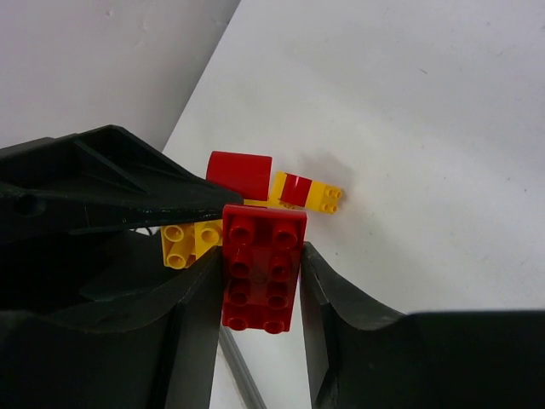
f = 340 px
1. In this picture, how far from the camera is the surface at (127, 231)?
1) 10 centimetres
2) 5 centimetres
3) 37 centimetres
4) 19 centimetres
4) 19 centimetres
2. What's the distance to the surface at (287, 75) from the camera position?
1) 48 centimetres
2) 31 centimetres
1) 48 centimetres
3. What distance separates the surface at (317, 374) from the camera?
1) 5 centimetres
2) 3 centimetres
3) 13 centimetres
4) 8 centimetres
4) 8 centimetres
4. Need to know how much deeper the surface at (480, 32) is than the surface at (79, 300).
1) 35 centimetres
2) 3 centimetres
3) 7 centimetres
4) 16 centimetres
4) 16 centimetres
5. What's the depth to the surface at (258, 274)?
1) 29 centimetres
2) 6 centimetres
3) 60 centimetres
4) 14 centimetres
4) 14 centimetres
